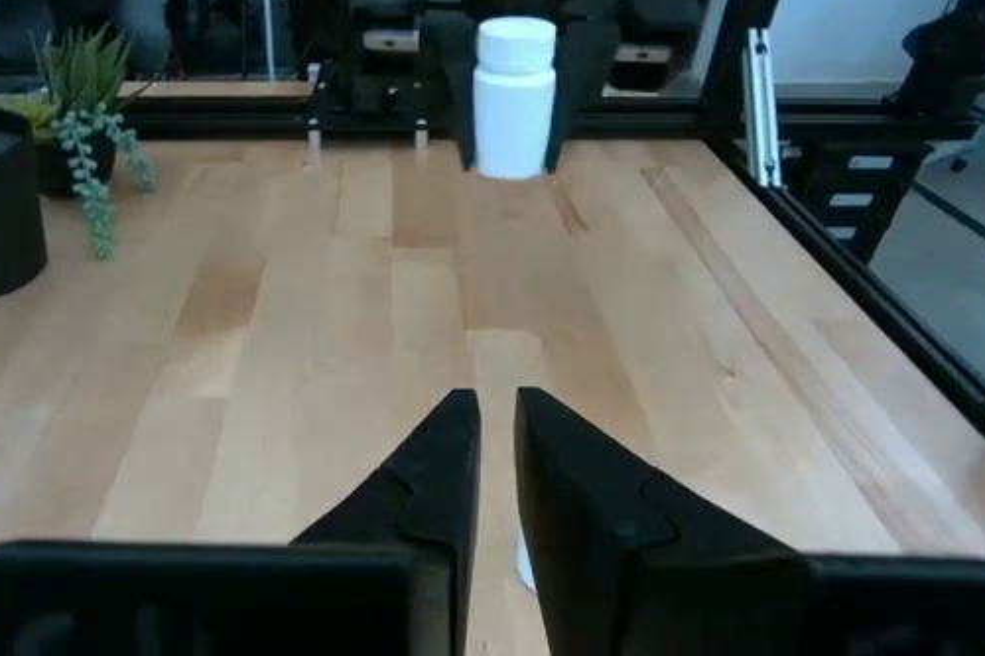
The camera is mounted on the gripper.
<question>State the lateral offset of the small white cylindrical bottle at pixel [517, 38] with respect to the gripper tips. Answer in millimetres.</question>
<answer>33 to the right</answer>
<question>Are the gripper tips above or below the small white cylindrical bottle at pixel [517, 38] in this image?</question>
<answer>below</answer>
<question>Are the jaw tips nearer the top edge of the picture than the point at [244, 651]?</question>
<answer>yes</answer>
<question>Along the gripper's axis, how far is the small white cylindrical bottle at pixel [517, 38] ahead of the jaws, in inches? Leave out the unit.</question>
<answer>8.4</answer>
